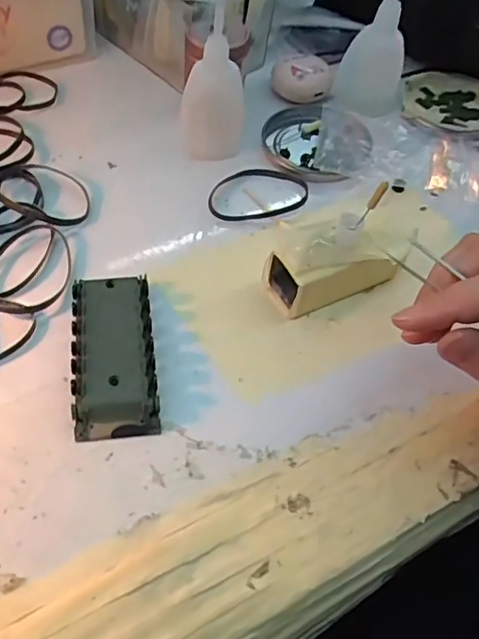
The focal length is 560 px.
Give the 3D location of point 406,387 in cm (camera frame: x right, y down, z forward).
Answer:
(8.8, 3.7, 30.6)

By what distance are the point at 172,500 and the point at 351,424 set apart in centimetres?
9.9

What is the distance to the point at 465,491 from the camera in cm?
27.6

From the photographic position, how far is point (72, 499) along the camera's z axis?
0.254 metres

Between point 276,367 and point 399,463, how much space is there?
0.258 ft

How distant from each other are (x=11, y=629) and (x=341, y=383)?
195 millimetres

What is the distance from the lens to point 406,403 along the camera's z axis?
302 millimetres

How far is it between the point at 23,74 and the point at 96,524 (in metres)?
0.365

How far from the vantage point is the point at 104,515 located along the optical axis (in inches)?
9.90

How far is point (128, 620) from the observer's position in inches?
8.66

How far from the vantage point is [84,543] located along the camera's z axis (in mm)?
243

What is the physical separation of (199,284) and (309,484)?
0.133 metres

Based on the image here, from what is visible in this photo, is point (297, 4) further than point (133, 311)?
Yes

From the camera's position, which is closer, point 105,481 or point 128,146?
point 105,481

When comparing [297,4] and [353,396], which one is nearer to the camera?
[353,396]

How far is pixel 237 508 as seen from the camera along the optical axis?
0.259m

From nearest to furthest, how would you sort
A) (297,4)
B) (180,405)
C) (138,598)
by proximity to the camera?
1. (138,598)
2. (180,405)
3. (297,4)

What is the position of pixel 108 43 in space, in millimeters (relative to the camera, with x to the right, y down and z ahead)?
(-117, -246, 491)

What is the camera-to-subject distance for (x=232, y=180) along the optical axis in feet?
1.285

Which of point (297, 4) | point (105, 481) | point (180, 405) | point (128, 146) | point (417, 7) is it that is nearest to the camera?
point (105, 481)

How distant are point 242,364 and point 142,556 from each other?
0.373 feet

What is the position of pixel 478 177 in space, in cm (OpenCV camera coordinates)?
(16.6, -9.9, 40.9)

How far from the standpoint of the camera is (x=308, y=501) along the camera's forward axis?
0.266 meters
